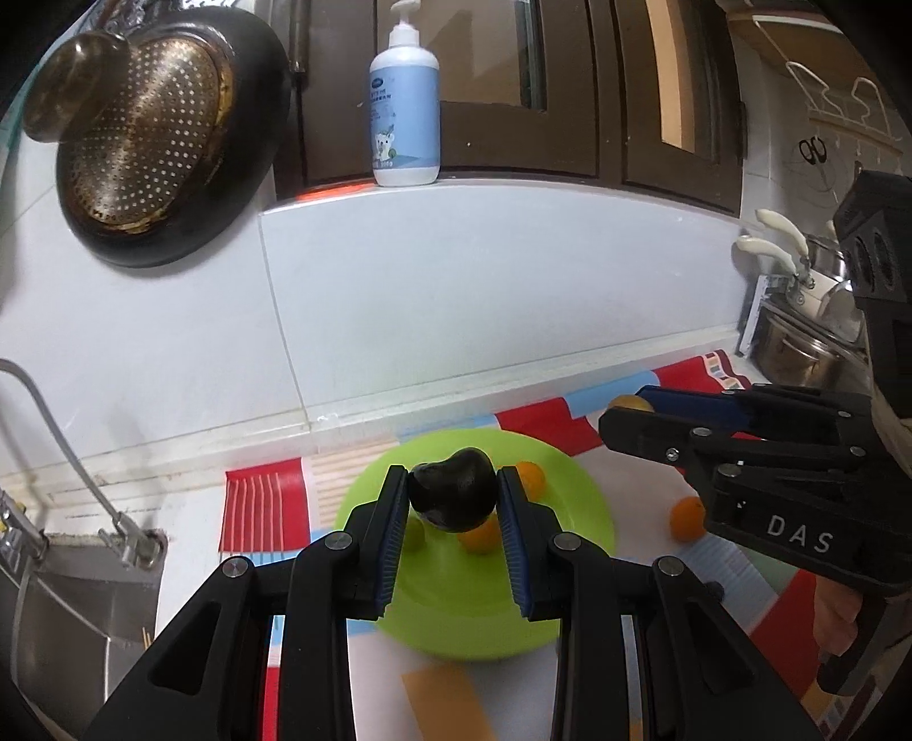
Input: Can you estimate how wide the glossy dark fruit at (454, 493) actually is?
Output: 2.9 cm
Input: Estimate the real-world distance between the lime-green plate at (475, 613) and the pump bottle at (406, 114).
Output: 37.3 cm
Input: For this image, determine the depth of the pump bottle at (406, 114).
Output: 21.5 cm
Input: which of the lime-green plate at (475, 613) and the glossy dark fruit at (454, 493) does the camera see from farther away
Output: the lime-green plate
